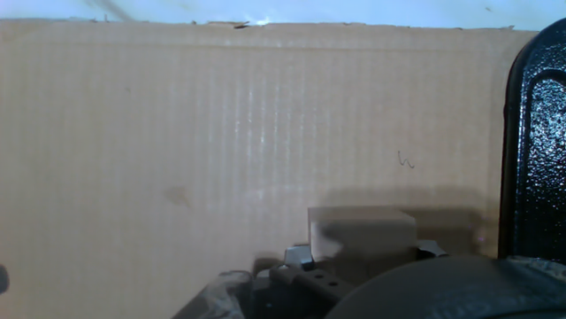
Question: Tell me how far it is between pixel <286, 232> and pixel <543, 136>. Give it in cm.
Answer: Around 15.7 centimetres.

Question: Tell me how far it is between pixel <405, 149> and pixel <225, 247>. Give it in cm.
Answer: Around 12.4 centimetres.

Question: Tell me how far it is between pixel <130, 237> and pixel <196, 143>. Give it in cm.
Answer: Around 6.9 centimetres.

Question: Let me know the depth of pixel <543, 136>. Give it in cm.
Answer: Around 22.7 centimetres.

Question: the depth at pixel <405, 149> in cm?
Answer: Around 24.1 centimetres.

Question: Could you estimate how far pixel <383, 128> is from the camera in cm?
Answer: Around 24.1 centimetres.

